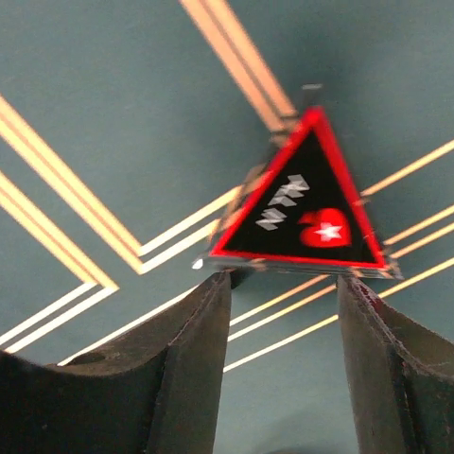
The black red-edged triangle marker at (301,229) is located 3.2 cm from the end effector's fingertips.
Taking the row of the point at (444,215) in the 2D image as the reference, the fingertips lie below it.
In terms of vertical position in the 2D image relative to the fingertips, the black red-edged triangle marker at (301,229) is further up.
